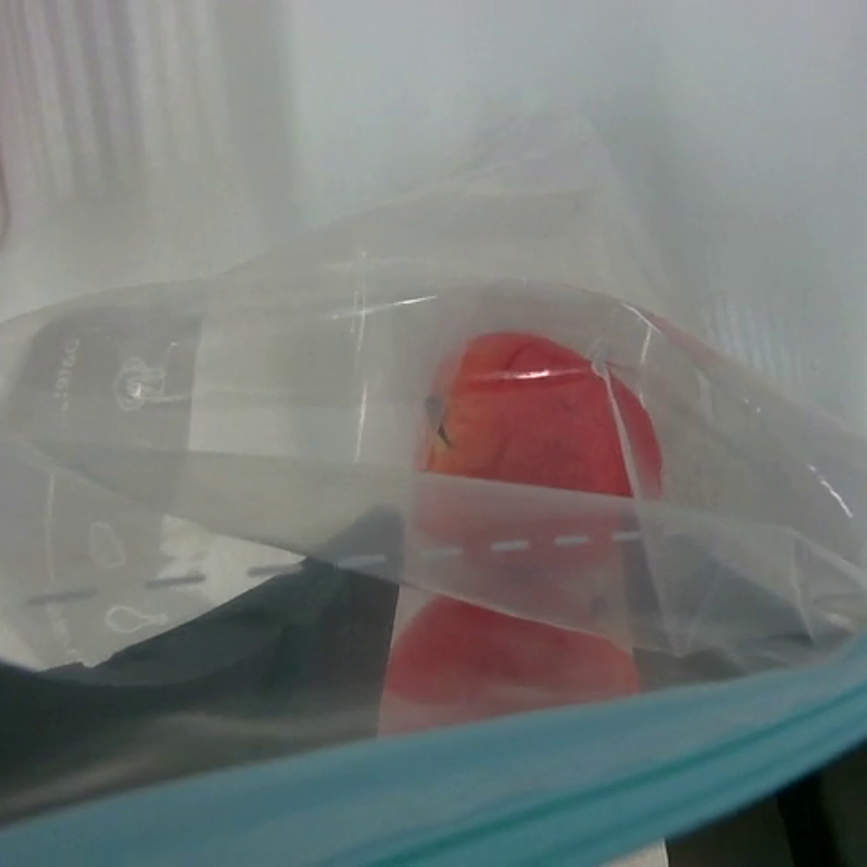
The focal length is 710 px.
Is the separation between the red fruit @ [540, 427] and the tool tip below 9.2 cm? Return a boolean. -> True
